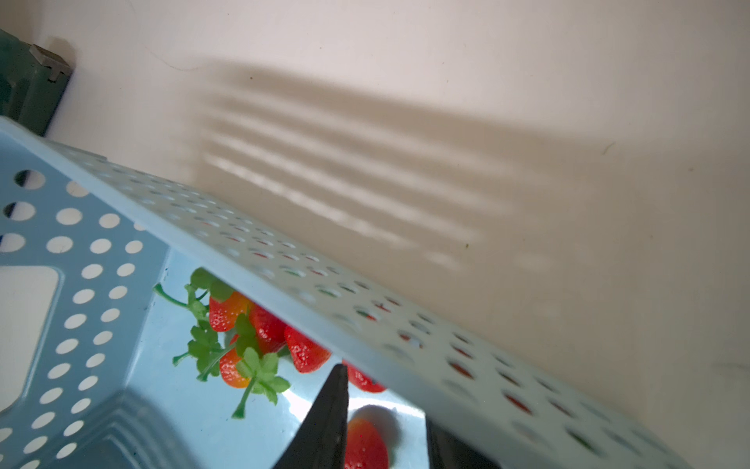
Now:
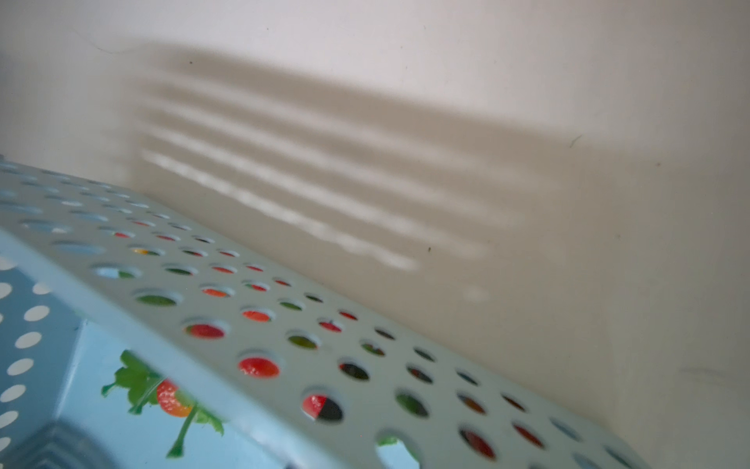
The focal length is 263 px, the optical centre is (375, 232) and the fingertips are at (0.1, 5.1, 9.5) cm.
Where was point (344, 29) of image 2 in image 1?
[390, 47]
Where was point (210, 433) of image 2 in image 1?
[264, 402]
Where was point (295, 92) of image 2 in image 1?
[344, 103]
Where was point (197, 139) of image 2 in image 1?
[254, 145]
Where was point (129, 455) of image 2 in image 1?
[186, 422]
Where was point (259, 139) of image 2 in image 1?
[310, 146]
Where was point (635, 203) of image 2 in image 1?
[666, 206]
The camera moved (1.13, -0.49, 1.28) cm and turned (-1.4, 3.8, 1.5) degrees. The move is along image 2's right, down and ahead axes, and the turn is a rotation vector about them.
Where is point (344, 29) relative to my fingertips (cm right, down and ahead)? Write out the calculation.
Same point in image 1: (390, 47)
Lens distortion: small
Corrected for the turn = (390, 47) rotated by (1.4, -3.8, -1.5) degrees = (368, 37)
Parallax in x = 368 − 344 = 24 px
Pixels from centre = 368 − 375 = -7 px
Depth = (focal length × move right − pixels from centre × move ahead) / parallax = (263 × 1.13 − (-7) × 1.28) / 24 = (297.19 − (-8.96)) / 24 = 306.15 / 24 = 12.8 cm
Right of the camera ≈ -1.5 cm
Down from the camera ≈ -9.2 cm
From the fingertips = (right, down, depth) − fingertips = (-1.5, -9.2, 12.8) − (0.1, 5.1, 9.5) = (-1.6, -14.3, 3.3) cm
Between the fingers? no
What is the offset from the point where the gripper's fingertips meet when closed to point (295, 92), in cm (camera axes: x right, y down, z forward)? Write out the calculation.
Same point in image 1: (344, 103)
Lens distortion: small
Corrected for the turn = (344, 103) rotated by (1.4, -3.8, -1.5) degrees = (322, 95)
Parallax in x = 322 − 295 = 27 px
Pixels from centre = 322 − 375 = -53 px
Depth = (focal length × move right − pixels from centre × move ahead) / parallax = (263 × 1.13 − (-53) × 1.28) / 27 = (297.19 − (-67.84)) / 27 = 365.03 / 27 = 13.5 cm
Right of the camera ≈ -4.1 cm
Down from the camera ≈ -6.7 cm
From the fingertips = (right, down, depth) − fingertips = (-4.1, -6.7, 13.5) − (0.1, 5.1, 9.5) = (-4.2, -11.8, 4.0) cm
Between the fingers? no
